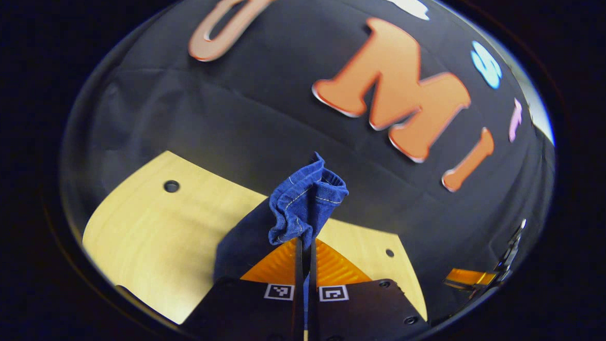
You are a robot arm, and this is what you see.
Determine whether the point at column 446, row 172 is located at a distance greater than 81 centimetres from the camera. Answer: nope
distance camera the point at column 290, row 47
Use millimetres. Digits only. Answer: 308
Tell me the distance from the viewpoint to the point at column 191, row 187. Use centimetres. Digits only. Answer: 46.8
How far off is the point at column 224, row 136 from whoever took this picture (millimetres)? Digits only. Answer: 484
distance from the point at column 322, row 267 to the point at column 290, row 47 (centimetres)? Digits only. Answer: 47.4
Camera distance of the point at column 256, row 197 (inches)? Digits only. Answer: 23.4
